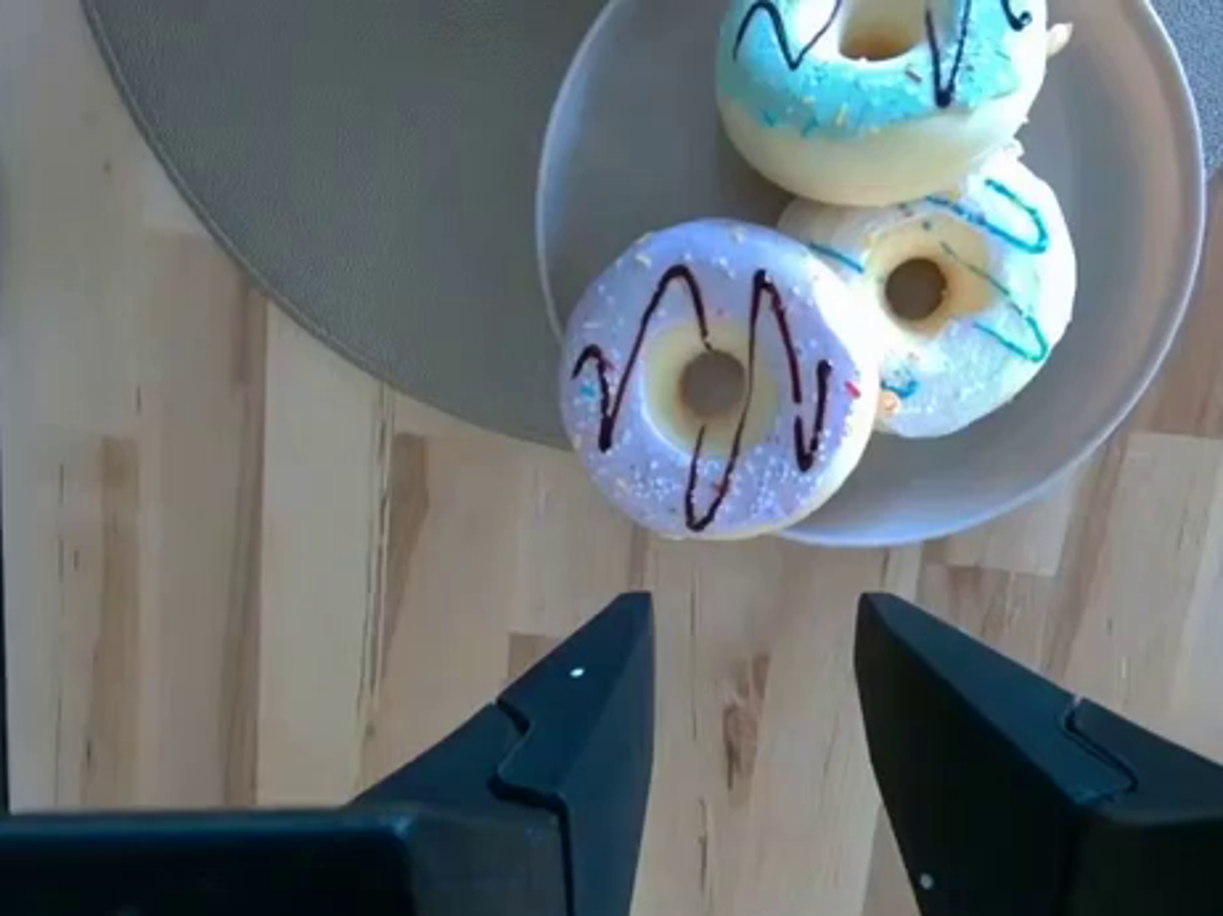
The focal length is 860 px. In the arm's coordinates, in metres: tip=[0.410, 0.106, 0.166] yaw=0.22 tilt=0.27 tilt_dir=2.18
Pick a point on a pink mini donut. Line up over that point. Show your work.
Pink mini donut: pixel (716, 454)
Spot straight below the gripper: (770, 505)
Error right in the image ≈ -0.014 m
Error up in the image ≈ 0.013 m
Image right, in the arm's axes = (cos(yaw), sin(yaw)) = (cos(0.22), sin(0.22)) = (0.976, 0.218)
Image up, in the arm's axes = (-sin(yaw), cos(yaw)) = (-0.218, 0.976)
Move = error right × image right + error up × image up = -0.014 × (0.976, 0.218) + 0.013 × (-0.218, 0.976) = (-0.016, 0.010) m
New position = tip + move = (0.410, 0.106) + (-0.016, 0.010) = (0.394, 0.116) m
Length of the move = √((-0.016)² + 0.010²) = 0.019 m
Lined up already (within 0.02 m)? 0.019 < 0.02, so yes
